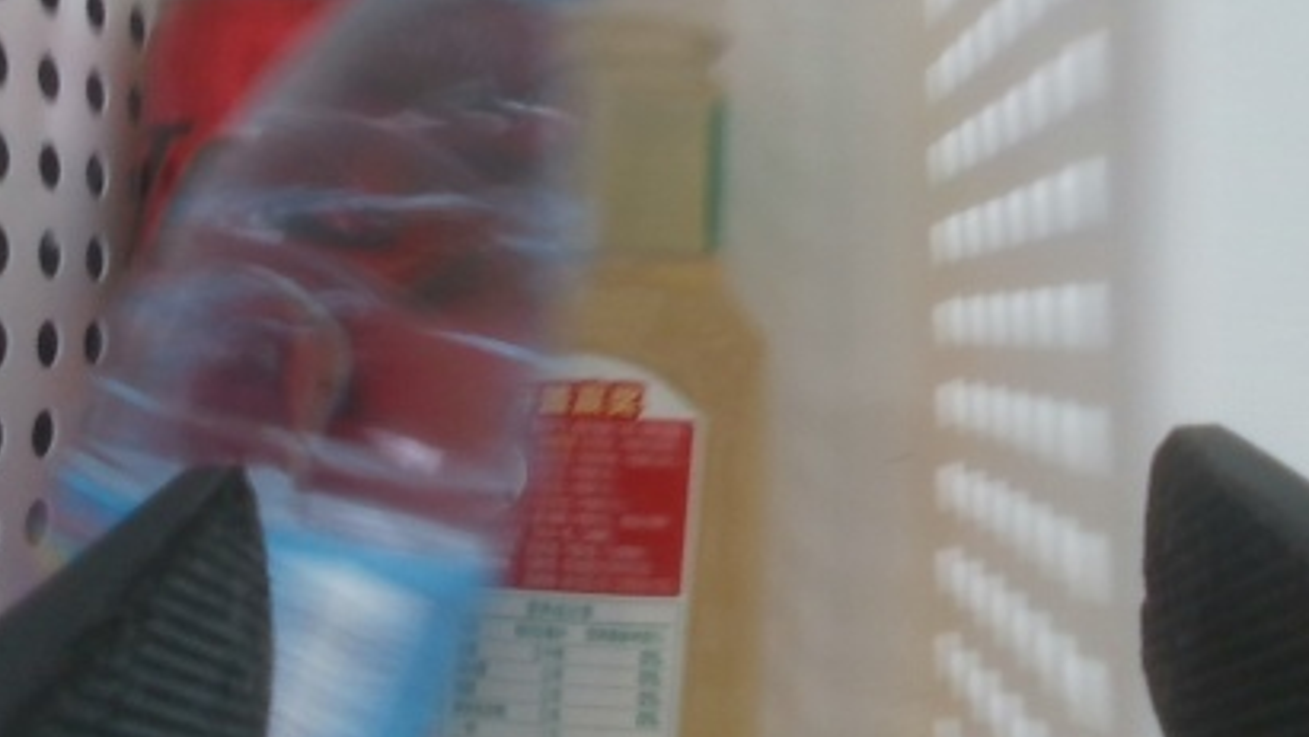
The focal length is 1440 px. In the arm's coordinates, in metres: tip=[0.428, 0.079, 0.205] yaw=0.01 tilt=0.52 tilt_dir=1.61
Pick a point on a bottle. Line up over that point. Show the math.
Bottle: at (333, 311)
Going straight down, the gripper lands at: (721, 478)
Error right in the image: about -0.053 m
Error up in the image: about 0.029 m
Image right, in the arm's axes = (cos(yaw), sin(yaw)) = (cos(0.01), sin(0.01)) = (1.000, 0.010)
Image up, in the arm's axes = (-sin(yaw), cos(yaw)) = (-0.010, 1.000)
Move = error right * image right + error up * image up = -0.053 * (1.000, 0.010) + 0.029 * (-0.010, 1.000) = (-0.053, 0.028) m
Goal = tip + move = (0.428, 0.079) + (-0.053, 0.028) = (0.375, 0.107) m
Distance to move = sqrt((-0.053)^2 + 0.028^2) = 0.060 m
Already lined up (within 0.02 m)? 0.060 >= 0.02, so no
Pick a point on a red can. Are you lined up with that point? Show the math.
Red can: at (228, 30)
Going straight down, the gripper lands at: (721, 478)
Error right in the image: about -0.092 m
Error up in the image: about 0.088 m
Image right, in the arm's axes = (cos(yaw), sin(yaw)) = (cos(0.01), sin(0.01)) = (1.000, 0.010)
Image up, in the arm's axes = (-sin(yaw), cos(yaw)) = (-0.010, 1.000)
Move = error right * image right + error up * image up = -0.092 * (1.000, 0.010) + 0.088 * (-0.010, 1.000) = (-0.093, 0.087) m
Goal = tip + move = (0.428, 0.079) + (-0.093, 0.087) = (0.335, 0.166) m
Distance to move = sqrt((-0.093)^2 + 0.087^2) = 0.127 m
Lined up (within 0.02 m)? 0.127 >= 0.02, so no
